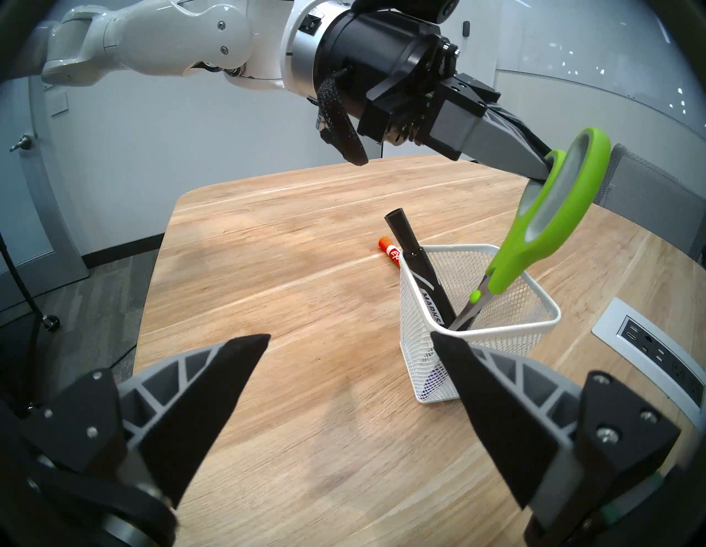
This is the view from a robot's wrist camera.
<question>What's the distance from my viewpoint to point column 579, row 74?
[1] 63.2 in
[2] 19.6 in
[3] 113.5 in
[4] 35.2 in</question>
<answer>1</answer>
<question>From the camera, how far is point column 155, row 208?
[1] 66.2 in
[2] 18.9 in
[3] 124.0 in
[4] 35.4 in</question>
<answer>1</answer>
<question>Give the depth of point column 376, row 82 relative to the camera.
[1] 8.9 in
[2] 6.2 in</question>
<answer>2</answer>
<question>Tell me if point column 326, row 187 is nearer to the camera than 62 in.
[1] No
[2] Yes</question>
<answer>2</answer>
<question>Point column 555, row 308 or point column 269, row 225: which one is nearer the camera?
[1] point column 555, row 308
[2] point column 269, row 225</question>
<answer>1</answer>
